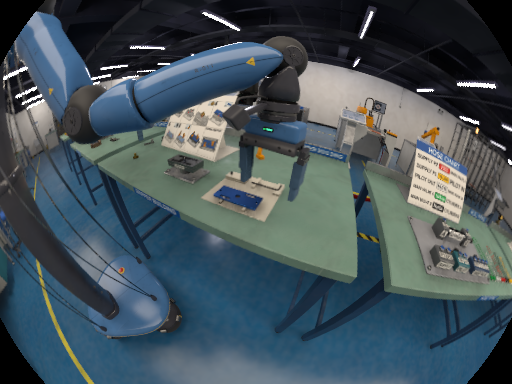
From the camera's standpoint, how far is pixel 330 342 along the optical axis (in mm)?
714

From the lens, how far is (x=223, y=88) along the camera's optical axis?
0.19 m

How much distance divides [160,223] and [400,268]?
4.782 ft

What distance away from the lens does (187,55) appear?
20.858 ft

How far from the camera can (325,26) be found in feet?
7.79

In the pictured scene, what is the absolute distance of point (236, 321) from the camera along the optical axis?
0.85m

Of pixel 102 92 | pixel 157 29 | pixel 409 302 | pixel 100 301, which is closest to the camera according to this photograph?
pixel 102 92

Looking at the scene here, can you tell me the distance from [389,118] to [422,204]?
7261 millimetres

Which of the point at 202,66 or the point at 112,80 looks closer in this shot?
the point at 202,66

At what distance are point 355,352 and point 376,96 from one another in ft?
25.33

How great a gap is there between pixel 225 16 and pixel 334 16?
8.760 feet

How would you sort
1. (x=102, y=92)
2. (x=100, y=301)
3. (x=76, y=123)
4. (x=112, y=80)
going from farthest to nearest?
1. (x=112, y=80)
2. (x=100, y=301)
3. (x=102, y=92)
4. (x=76, y=123)

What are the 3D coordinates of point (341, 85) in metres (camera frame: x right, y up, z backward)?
(3.430, 4.273, -5.370)

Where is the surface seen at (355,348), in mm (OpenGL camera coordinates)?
(645, -1014, -642)

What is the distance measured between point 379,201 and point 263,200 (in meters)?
0.46

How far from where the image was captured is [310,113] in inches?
257.38

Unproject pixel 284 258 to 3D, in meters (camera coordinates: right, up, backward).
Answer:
(0.062, -0.144, -0.350)

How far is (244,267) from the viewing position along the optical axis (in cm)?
120.4

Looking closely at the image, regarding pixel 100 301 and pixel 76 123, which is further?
pixel 100 301

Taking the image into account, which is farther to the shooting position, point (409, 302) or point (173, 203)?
point (409, 302)

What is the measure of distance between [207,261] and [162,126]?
1173mm

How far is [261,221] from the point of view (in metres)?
0.43

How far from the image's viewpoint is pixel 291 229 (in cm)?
40.9
